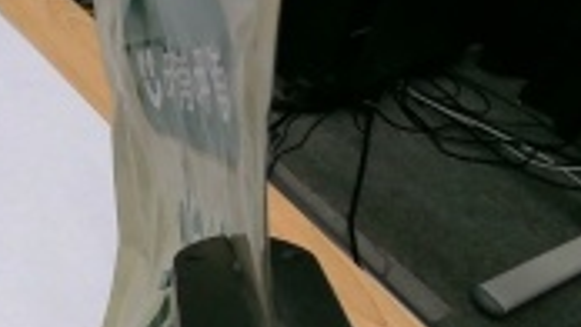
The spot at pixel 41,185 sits 0.35 metres from the camera.
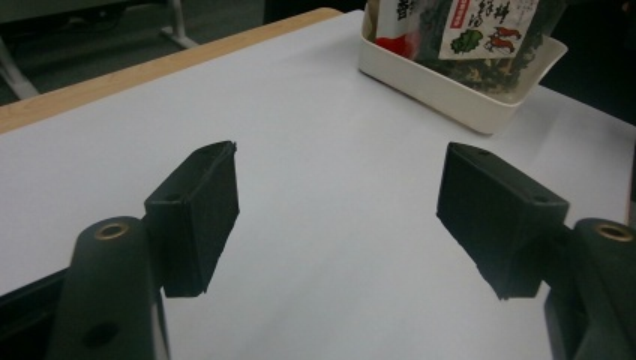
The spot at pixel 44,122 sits 0.32 metres from the camera.
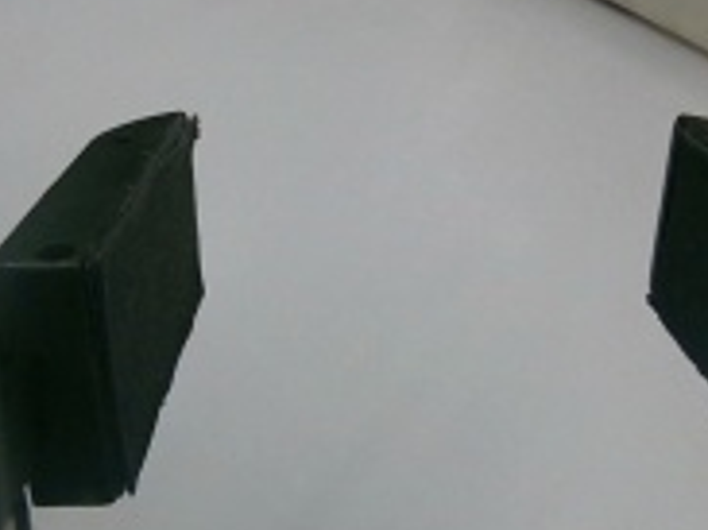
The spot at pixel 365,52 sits 0.38 metres from the camera.
